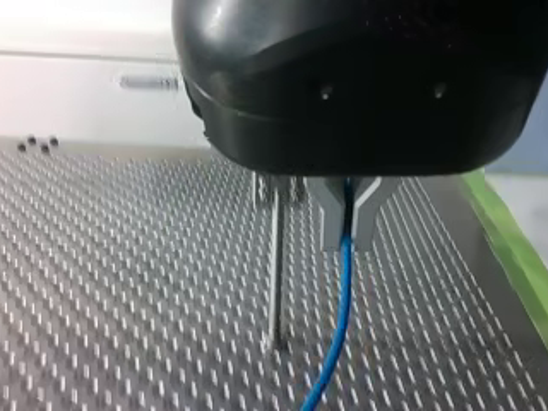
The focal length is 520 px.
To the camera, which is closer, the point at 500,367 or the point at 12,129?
the point at 500,367

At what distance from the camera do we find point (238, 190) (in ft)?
2.032

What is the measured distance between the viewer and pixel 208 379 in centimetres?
33.6

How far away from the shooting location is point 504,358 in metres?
0.359

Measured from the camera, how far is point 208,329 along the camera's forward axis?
383 millimetres

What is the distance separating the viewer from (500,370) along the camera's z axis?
34.7cm

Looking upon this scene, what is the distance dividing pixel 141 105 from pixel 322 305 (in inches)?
35.95

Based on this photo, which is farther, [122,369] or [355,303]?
[355,303]

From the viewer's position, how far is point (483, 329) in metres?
0.389

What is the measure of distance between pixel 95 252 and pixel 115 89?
810 millimetres

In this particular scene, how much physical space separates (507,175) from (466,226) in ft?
0.684

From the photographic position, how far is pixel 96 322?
385mm

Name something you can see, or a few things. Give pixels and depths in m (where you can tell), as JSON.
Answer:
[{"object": "thin post", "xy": [276, 257], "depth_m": 0.341}, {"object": "blue cable", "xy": [345, 276]}]

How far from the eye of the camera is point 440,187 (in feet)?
2.147

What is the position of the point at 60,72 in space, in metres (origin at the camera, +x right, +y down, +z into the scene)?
(-0.471, -0.294, 1.200)

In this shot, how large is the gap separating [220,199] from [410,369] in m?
0.311

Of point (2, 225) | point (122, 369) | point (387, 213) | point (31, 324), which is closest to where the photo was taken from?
point (122, 369)

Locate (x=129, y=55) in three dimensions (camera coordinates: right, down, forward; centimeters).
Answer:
(-31.9, -33.2, 119.1)
